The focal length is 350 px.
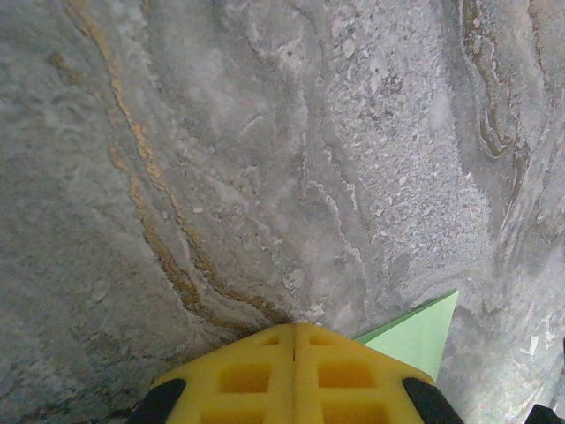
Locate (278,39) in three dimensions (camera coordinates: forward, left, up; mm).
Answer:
(69, 2, 35)

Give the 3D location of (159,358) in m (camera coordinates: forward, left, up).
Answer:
(0.070, 0.026, -0.030)

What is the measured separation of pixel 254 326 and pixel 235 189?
0.116ft

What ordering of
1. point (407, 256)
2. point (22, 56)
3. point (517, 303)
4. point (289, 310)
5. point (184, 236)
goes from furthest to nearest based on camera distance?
point (517, 303) → point (407, 256) → point (289, 310) → point (184, 236) → point (22, 56)

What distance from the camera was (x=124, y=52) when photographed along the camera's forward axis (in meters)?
0.05

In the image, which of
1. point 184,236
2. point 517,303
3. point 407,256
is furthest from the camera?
point 517,303

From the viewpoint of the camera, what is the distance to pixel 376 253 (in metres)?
0.11

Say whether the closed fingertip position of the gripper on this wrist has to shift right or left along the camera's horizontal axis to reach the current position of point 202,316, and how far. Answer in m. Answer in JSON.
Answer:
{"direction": "left", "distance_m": 0.019}

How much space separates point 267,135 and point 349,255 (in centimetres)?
4.6

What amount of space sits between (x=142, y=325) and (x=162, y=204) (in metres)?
0.02

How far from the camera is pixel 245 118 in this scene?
6.9 centimetres

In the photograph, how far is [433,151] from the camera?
11.7 centimetres

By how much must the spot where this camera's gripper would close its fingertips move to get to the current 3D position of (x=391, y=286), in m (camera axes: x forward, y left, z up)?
(0.029, -0.036, 0.009)

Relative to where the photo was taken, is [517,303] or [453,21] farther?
[517,303]

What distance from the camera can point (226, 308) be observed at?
0.08 meters

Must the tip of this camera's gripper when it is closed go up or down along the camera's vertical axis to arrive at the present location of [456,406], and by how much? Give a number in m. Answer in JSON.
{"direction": "down", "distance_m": 0.084}

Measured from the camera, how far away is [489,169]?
150 millimetres

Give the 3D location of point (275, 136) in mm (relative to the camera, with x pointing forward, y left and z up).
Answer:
(75, 2, 16)

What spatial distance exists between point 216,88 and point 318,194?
36 mm

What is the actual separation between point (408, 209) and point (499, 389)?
24.5 centimetres

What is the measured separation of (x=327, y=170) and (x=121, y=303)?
0.178 feet

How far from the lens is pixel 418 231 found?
4.89 inches

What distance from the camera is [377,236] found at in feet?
0.36

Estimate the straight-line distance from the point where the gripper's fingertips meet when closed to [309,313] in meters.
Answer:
0.009

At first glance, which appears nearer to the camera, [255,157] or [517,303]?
[255,157]

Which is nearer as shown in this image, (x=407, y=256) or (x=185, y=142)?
(x=185, y=142)

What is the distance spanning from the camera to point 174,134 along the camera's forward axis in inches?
2.39
